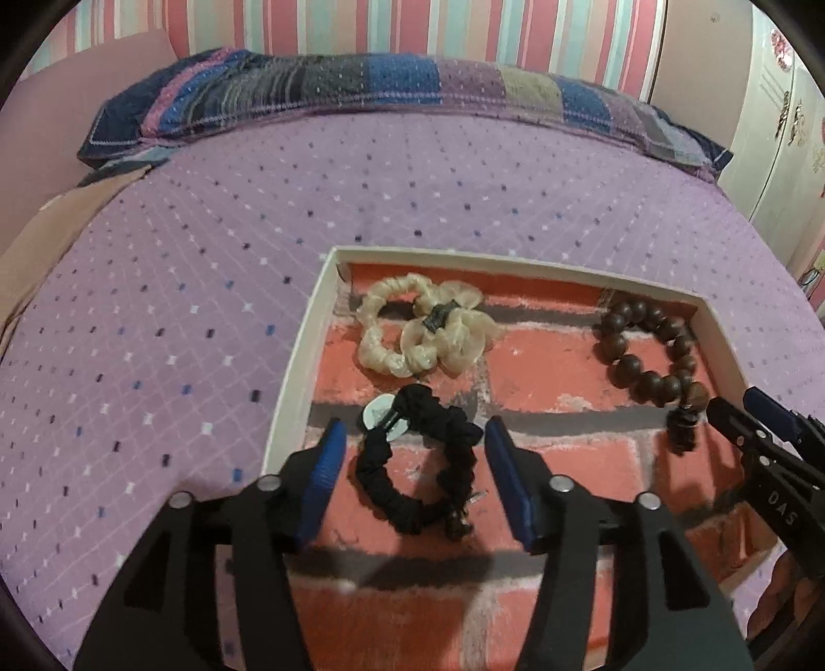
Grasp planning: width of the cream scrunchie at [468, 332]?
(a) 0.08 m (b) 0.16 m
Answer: (a)
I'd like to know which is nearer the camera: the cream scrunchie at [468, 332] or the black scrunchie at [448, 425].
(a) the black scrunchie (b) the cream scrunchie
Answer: (a)
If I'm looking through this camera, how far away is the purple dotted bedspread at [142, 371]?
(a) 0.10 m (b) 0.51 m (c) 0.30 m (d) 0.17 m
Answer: (d)
